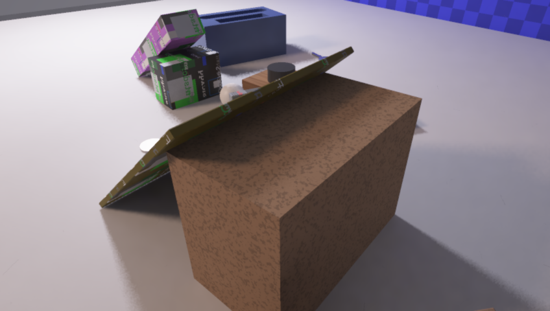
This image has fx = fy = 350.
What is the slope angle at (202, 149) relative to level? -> 0 degrees
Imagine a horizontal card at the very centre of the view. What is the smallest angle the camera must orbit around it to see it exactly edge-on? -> 34 degrees
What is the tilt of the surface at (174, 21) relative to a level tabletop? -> 59 degrees
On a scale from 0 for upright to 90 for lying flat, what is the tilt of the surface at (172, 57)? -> 90 degrees
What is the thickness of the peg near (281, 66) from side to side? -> 1.3 in
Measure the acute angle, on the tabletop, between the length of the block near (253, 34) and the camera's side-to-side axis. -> 30 degrees
